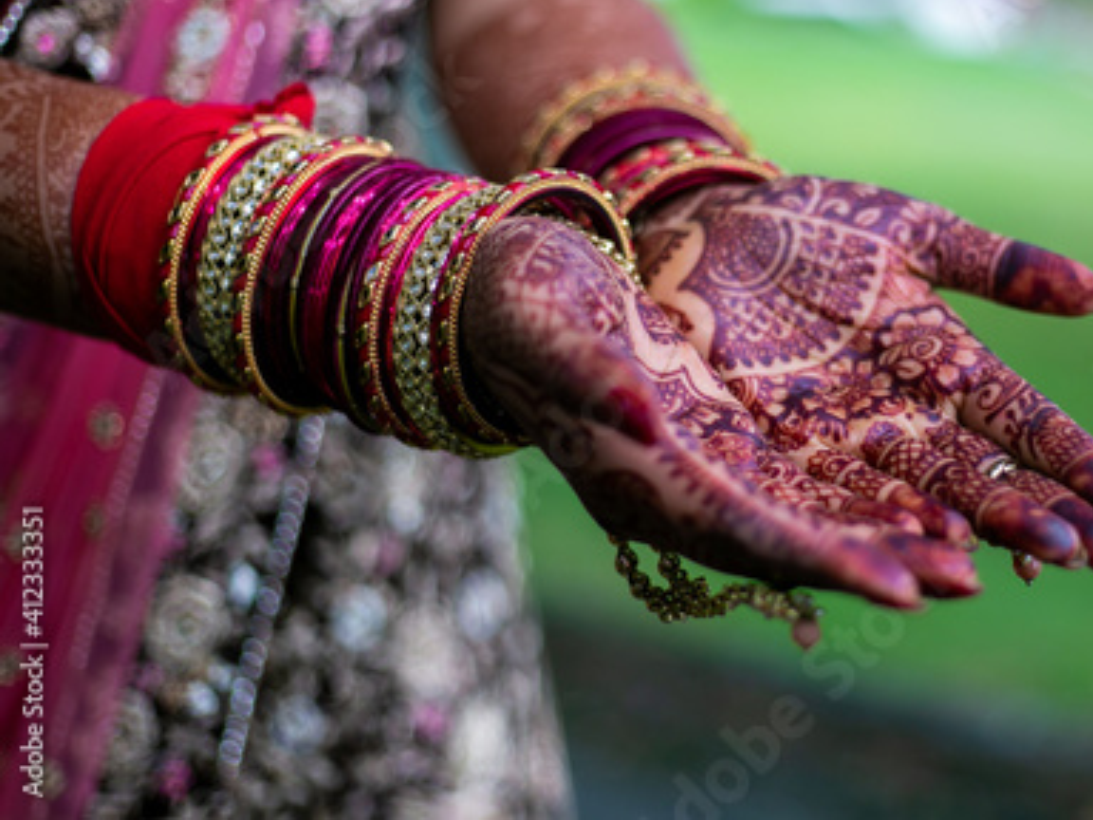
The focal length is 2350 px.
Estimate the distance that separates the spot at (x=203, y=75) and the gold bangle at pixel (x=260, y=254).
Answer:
134 mm
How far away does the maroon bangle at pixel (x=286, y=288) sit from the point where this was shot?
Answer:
587 mm
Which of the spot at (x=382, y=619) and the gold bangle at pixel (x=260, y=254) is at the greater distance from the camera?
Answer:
the spot at (x=382, y=619)
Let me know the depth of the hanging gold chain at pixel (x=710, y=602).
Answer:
561 mm
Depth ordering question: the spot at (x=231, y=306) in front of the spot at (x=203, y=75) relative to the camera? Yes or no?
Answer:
yes
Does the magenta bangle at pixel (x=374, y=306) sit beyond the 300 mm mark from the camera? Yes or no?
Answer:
yes
